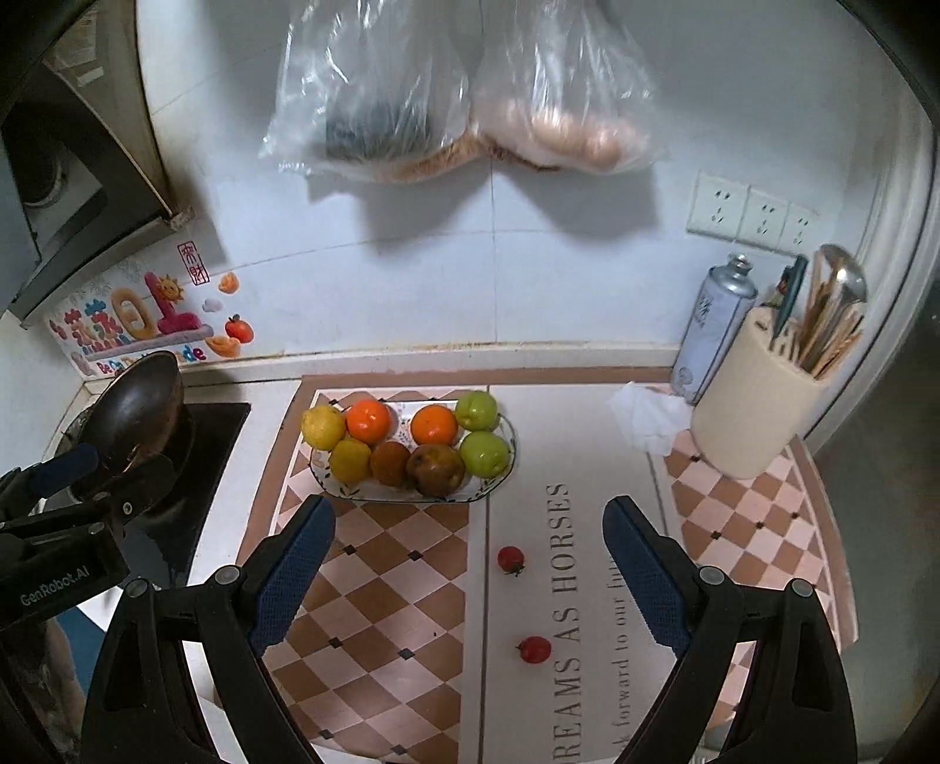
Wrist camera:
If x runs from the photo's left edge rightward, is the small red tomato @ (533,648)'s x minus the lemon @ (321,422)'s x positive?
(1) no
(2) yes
2
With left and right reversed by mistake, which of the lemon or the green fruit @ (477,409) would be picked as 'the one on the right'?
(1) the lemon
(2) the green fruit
1
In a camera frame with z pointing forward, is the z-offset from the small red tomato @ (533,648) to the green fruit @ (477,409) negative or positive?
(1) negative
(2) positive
2
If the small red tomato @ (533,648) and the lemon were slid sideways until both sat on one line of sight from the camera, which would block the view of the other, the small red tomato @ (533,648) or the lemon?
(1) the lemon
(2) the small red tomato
2
